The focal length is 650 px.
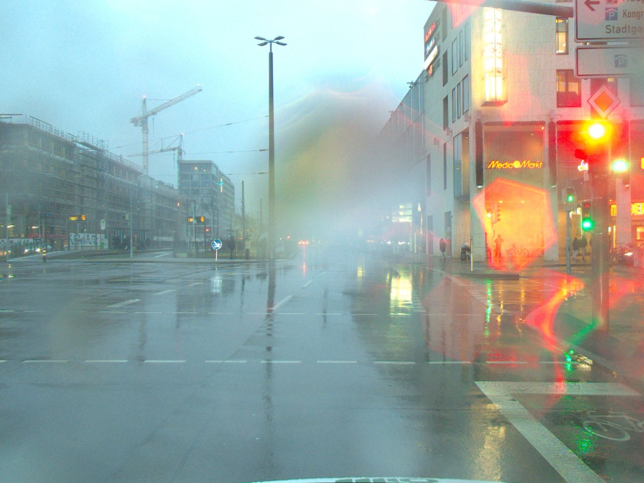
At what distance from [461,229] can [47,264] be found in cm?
2970

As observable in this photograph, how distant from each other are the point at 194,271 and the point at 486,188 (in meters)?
22.6

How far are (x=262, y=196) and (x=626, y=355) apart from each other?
107 ft

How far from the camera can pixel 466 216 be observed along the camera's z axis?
50.6 metres

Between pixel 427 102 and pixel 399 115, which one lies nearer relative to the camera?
pixel 399 115

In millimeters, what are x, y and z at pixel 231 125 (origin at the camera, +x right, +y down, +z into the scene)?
(-6354, -7787, 46111)

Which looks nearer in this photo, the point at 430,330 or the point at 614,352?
the point at 614,352

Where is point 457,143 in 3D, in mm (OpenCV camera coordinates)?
(10494, -7227, 49966)

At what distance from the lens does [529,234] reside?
5073 centimetres

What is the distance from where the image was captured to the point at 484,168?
4478cm

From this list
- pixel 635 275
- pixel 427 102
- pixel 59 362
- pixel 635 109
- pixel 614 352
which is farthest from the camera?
pixel 427 102

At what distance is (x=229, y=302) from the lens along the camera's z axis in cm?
3950

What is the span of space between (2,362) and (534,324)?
27.0 ft

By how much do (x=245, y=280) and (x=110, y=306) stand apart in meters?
25.9

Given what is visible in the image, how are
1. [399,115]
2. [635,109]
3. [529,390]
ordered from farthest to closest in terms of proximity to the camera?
[399,115], [635,109], [529,390]

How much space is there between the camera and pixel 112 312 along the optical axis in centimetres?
1272

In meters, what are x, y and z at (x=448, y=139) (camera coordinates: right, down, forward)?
(10.26, -7.87, 52.29)

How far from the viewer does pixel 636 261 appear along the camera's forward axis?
1061 inches

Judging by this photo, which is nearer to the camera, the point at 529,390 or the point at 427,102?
the point at 529,390

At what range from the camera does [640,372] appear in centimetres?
725

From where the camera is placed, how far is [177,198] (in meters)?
39.0

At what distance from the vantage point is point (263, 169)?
39.6 m

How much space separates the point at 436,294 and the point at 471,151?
49.2 ft
